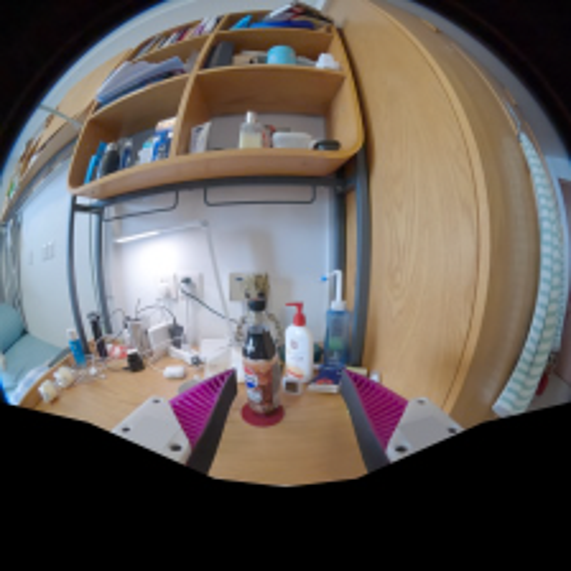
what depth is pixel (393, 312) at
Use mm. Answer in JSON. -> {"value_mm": 416}
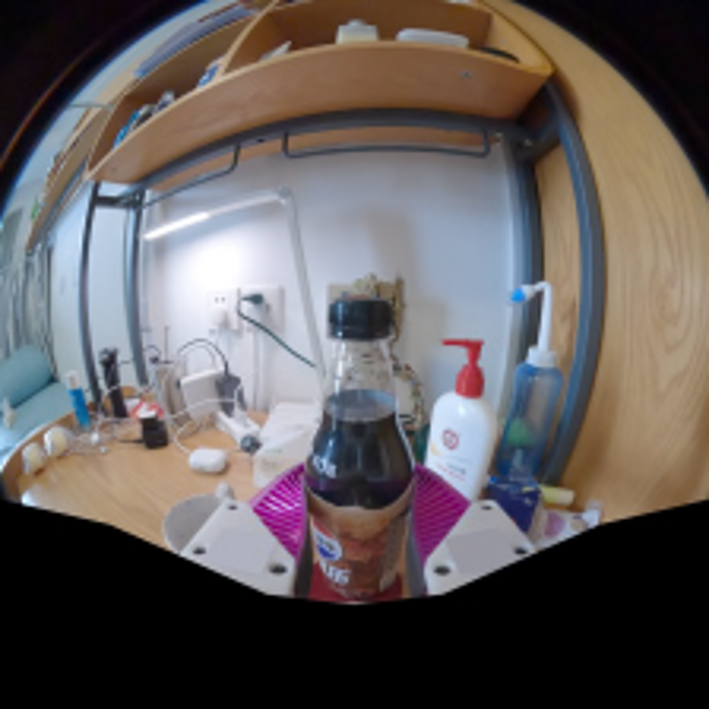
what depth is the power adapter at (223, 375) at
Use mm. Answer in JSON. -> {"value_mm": 454}
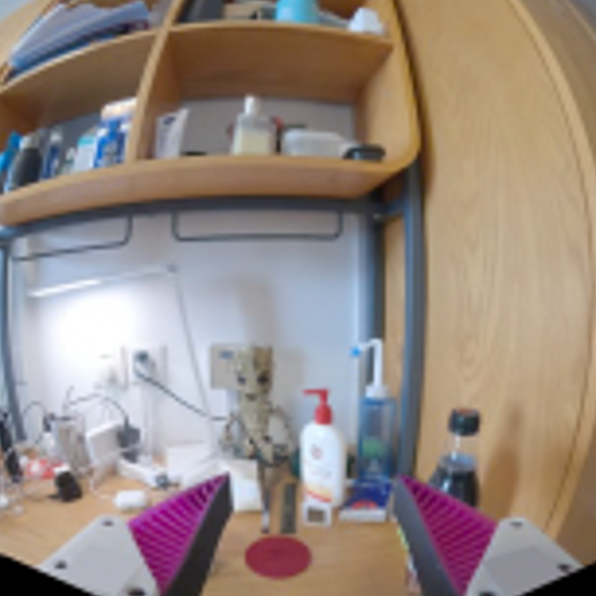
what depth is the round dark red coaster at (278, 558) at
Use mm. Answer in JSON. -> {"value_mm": 347}
